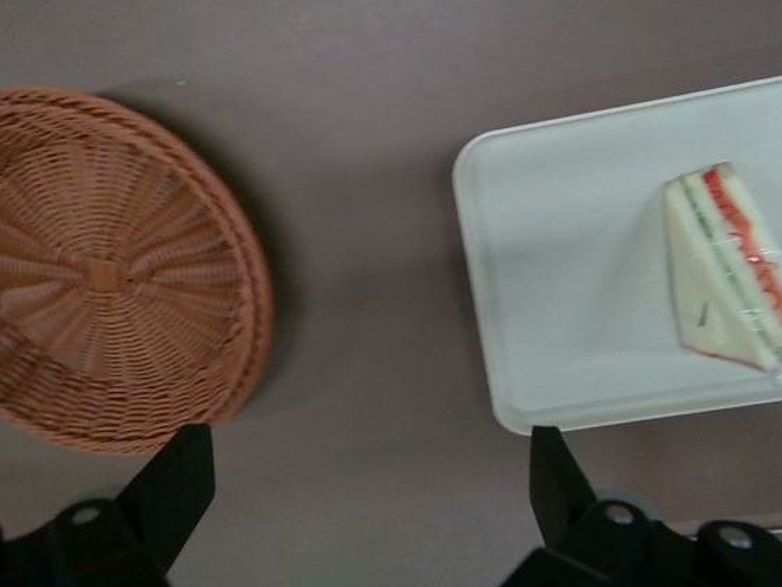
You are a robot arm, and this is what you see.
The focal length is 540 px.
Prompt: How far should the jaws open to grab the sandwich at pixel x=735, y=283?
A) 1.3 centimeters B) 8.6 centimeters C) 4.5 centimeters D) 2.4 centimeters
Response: B)

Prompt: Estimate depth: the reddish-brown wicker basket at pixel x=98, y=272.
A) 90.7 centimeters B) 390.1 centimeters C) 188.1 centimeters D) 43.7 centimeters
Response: D)

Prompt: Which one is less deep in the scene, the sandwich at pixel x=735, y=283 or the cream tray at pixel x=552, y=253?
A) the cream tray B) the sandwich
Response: B)

